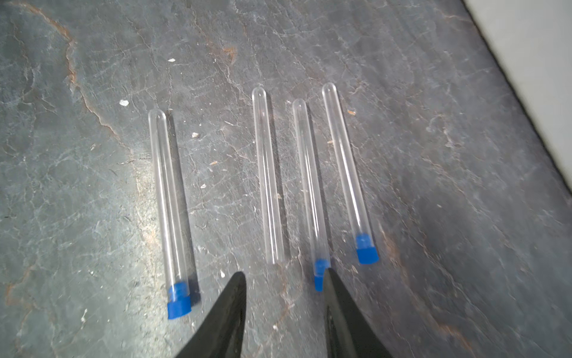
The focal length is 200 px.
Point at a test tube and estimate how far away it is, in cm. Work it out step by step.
Position in the image: (368, 256)
Edges: (325, 84), (369, 263)
Span in the image = sqrt((369 - 325)**2 + (263 - 84)**2) = 184 px
Physical span ~ 16.0 cm
Distance = focal length * physical span / span in the image = 200 * 16.0 / 184 = 17.4 cm
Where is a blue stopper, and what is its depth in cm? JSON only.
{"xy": [179, 297], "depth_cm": 15.2}
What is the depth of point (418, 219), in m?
0.191
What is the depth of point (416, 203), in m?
0.194
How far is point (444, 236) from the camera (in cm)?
19.0
